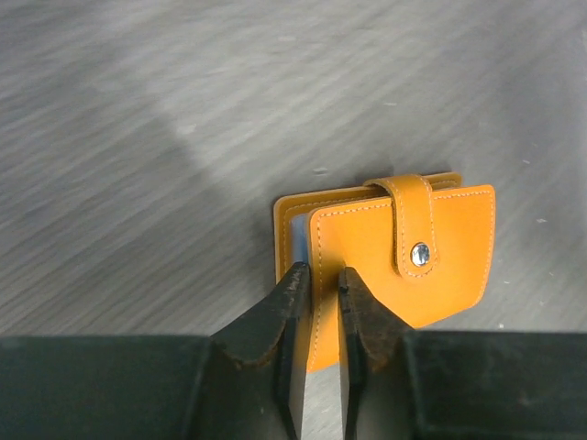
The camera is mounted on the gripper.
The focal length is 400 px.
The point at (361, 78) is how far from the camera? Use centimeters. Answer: Maybe 16cm.
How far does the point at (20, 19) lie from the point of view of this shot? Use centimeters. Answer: 11cm or so.
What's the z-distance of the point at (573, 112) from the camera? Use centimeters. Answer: Maybe 24cm.
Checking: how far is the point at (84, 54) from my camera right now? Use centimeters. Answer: 11cm, roughly.
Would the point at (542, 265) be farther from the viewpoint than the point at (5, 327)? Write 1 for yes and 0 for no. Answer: 1
